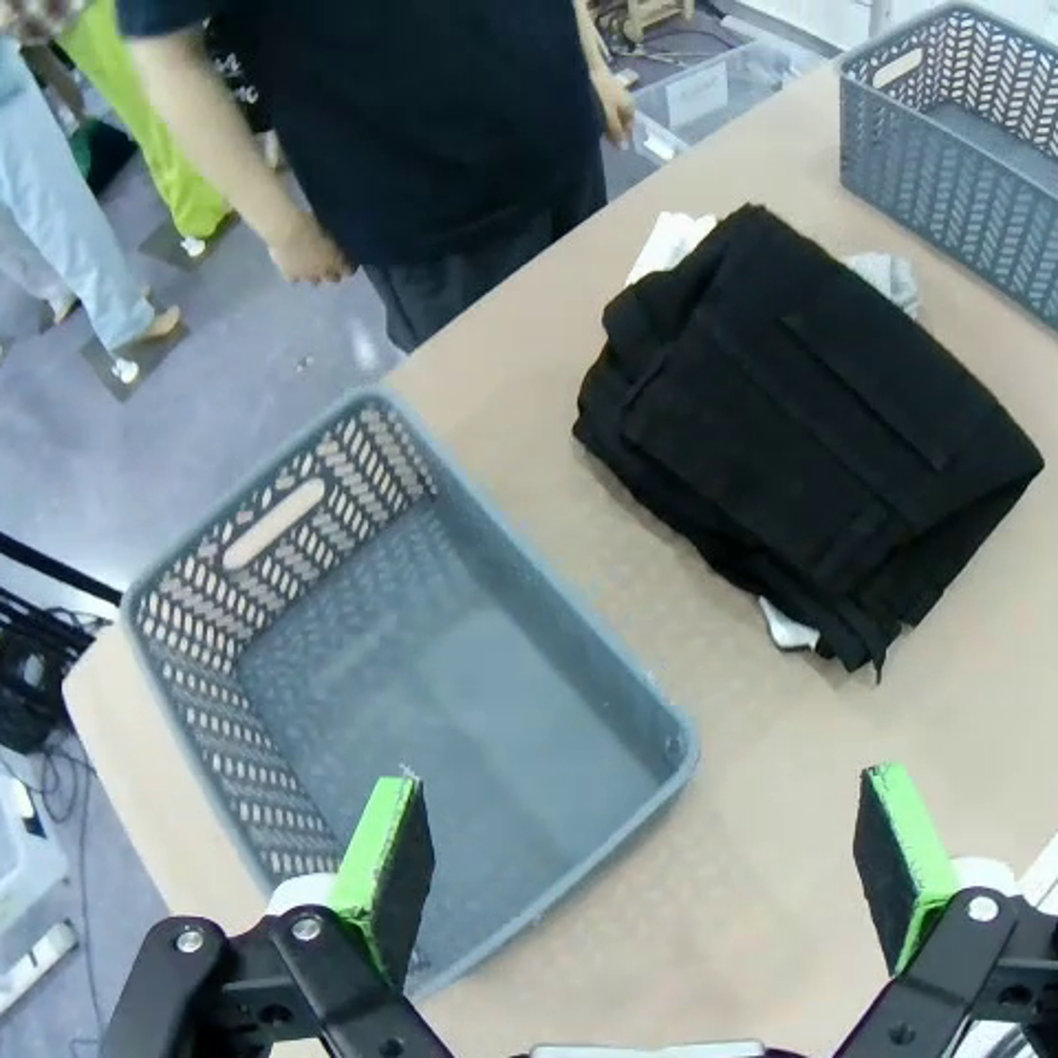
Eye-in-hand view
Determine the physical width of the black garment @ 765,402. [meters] Maybe 0.198 m.
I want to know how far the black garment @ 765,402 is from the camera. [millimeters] Roughly 455 mm from the viewpoint.
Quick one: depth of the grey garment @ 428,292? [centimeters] Estimated at 87.4 cm.
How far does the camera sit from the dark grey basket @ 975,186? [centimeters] The depth is 53.2 cm.
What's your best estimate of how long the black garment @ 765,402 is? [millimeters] 278 mm end to end.
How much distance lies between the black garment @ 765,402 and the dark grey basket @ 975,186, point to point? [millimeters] 279 mm or so.
